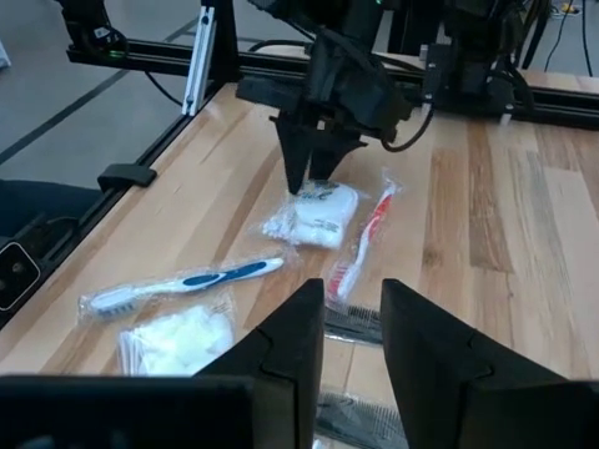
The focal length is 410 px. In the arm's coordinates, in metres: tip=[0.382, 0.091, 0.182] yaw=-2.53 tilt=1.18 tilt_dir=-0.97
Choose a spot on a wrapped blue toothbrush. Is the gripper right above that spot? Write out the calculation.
Wrapped blue toothbrush: at (185, 282)
Going straight down, the gripper lands: below the picture
Offset right in the picture: about -0.118 m
Offset up in the picture: about 0.151 m
Picture right, in the arm's axes = (cos(yaw), sin(yaw)) = (cos(-2.53), sin(-2.53)) = (-0.819, -0.574)
Picture up, in the arm's axes = (-sin(yaw), cos(yaw)) = (0.574, -0.819)
Move = offset right * picture right + offset up * picture up = -0.118 * (-0.819, -0.574) + 0.151 * (0.574, -0.819) = (0.183, -0.056) m
Goal = tip + move = (0.382, 0.091) + (0.183, -0.056) = (0.565, 0.035) m
Distance to move = sqrt(0.183^2 + (-0.056)^2) = 0.191 m
Lined up (within 0.02 m)? 0.191 >= 0.02, so no
